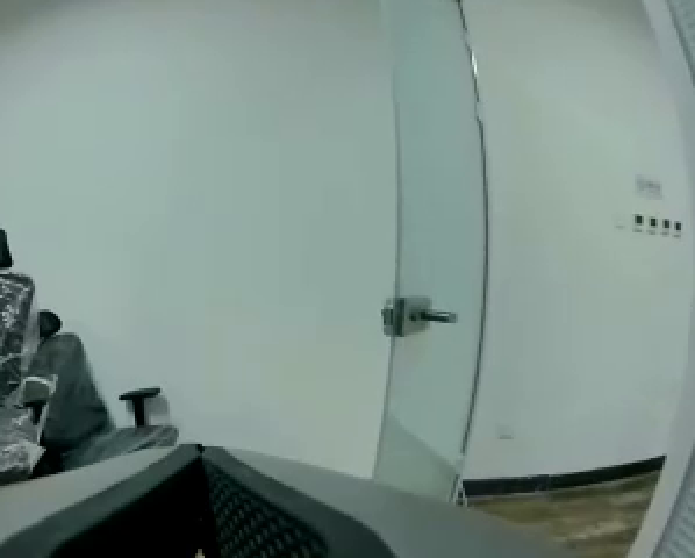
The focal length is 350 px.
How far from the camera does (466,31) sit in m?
1.331

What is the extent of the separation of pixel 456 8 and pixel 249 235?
1299 millimetres

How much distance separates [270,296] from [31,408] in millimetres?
998

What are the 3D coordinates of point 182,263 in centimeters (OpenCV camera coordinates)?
(-68.0, -6.7, 135.8)

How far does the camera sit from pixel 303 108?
1454mm

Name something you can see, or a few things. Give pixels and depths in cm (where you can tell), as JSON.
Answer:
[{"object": "handle", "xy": [414, 315], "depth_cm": 70.3}, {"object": "door", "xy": [435, 156]}]

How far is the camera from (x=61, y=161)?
4.080 ft

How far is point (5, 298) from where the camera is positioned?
2.608ft

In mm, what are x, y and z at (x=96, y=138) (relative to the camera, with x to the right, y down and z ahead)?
(-1114, -691, 1278)

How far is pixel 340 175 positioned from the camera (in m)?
1.476

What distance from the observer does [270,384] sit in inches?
56.07

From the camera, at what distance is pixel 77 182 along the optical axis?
1.263 m

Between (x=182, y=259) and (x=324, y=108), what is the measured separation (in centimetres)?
90.0

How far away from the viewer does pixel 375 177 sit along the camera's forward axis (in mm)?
1500

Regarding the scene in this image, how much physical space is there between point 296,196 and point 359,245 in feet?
1.067
